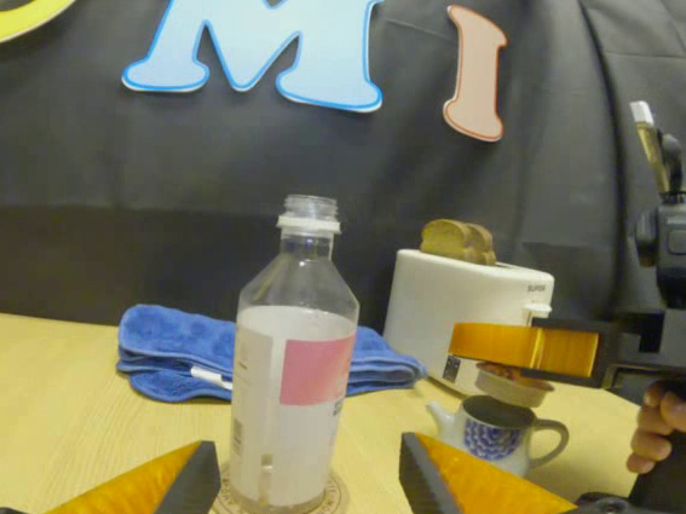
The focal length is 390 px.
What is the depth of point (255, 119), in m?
0.490
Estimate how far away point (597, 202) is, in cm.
63.0
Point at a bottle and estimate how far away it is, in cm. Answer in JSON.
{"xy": [295, 321], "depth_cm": 16.7}
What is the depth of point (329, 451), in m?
0.197
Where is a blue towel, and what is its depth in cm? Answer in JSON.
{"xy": [172, 341], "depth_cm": 40.3}
